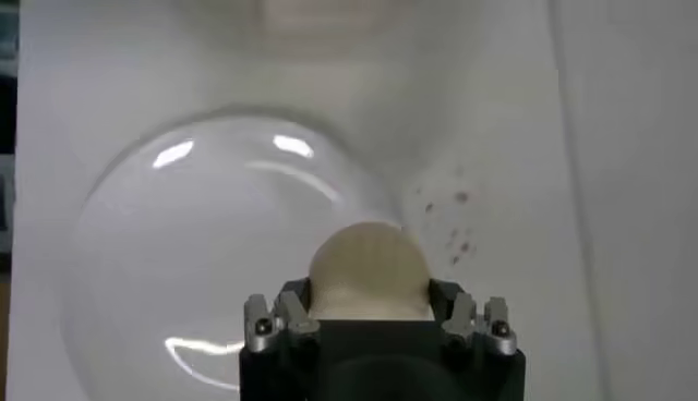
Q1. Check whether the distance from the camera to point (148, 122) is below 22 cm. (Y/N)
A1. N

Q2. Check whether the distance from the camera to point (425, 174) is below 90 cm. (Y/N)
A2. Y

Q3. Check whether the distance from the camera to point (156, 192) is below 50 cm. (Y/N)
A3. Y

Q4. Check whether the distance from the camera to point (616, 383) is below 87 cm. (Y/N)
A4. Y

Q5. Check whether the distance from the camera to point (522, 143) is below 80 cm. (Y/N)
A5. Y

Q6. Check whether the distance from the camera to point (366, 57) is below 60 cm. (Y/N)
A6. Y

